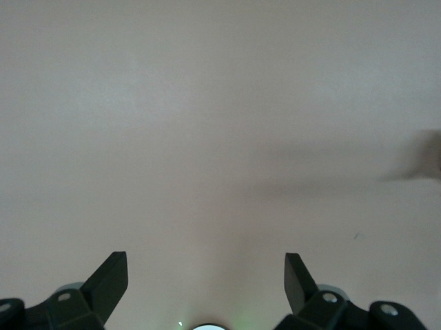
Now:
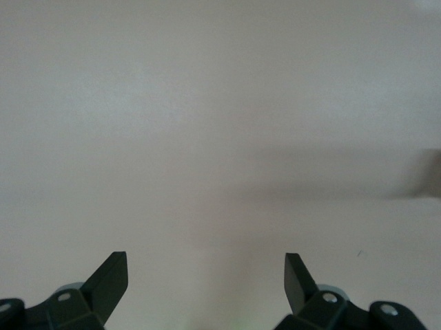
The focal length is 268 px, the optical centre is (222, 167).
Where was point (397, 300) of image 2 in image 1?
[395, 281]
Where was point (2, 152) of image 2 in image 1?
[1, 145]
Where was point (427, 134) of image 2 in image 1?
[421, 115]
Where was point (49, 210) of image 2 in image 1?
[49, 200]
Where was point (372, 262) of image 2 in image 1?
[369, 245]
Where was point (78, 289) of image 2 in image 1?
on the gripper
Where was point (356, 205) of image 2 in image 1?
[352, 188]
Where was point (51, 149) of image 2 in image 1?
[49, 140]
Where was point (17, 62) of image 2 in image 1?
[12, 55]
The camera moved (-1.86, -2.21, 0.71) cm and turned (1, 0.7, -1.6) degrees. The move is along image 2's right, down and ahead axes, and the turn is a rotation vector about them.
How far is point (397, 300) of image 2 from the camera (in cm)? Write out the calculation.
Same point in image 1: (395, 281)
Lens distortion: small
With the camera's turn undone = (395, 281) rotated by (-1, -0.7, 1.6) degrees = (388, 290)
Parallax in y = 290 − 300 = -10 px
Pixels from centre = 290 − 167 = 123 px
Depth = (focal length × move down − pixels from centre × move ahead) ÷ parallax = (268 × (-2.21) − 123 × 0.71) ÷ (-10) = (-592.28 − 87.33) ÷ (-10) = -679.61 ÷ (-10) = 68.0 cm
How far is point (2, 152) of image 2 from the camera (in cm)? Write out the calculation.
Same point in image 1: (1, 145)
Lens distortion: small
With the camera's turn undone = (1, 145) rotated by (-1, -0.7, 1.6) degrees = (-4, 143)
Parallax in y = 143 − 152 = -9 px, too small to triangulate
Depth by eye ≈ 61.0 cm
